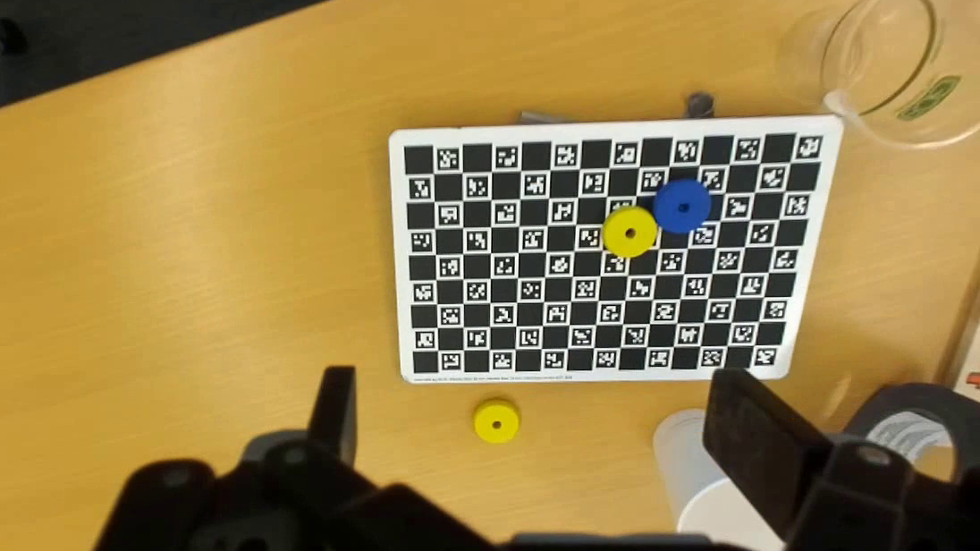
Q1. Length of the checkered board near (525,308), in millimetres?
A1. 300 mm

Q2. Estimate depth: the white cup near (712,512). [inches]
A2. 19.3 in

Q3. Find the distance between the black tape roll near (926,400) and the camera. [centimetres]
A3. 47.0 cm

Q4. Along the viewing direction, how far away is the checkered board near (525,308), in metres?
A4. 0.496 m

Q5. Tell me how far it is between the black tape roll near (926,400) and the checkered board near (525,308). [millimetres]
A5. 291 mm

